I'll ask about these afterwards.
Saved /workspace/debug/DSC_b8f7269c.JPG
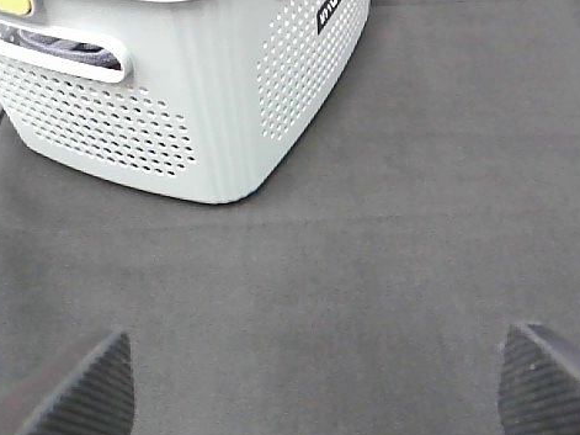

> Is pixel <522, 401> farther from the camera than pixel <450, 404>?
No.
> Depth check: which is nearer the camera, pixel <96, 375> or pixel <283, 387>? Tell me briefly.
I'd say pixel <96, 375>.
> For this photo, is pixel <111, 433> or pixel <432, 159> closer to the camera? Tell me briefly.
Pixel <111, 433> is nearer the lens.
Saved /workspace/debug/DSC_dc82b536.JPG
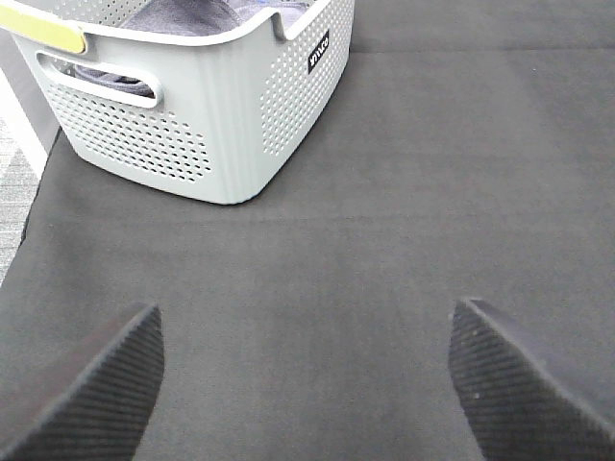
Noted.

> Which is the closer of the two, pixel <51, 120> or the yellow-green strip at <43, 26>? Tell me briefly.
The yellow-green strip at <43, 26> is nearer the lens.
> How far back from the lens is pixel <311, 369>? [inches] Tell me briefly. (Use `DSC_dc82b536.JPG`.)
Somewhere near 14.8 inches.
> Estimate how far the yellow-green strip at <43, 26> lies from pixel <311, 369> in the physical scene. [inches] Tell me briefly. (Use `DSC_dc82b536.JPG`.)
Roughly 13.2 inches.
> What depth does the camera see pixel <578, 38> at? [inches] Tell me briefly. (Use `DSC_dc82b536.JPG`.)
Estimated at 28.3 inches.
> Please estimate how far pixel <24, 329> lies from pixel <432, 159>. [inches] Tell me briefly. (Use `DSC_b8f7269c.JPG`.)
13.5 inches or so.
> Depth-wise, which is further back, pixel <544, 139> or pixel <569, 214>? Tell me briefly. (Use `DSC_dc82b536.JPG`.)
Pixel <544, 139> is more distant.
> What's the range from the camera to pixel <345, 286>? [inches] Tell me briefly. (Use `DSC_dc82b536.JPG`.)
About 16.8 inches from the camera.
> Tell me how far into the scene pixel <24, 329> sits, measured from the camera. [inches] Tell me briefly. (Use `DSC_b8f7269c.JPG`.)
16.9 inches or so.
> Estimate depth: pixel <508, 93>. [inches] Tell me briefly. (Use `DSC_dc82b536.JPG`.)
About 24.6 inches from the camera.
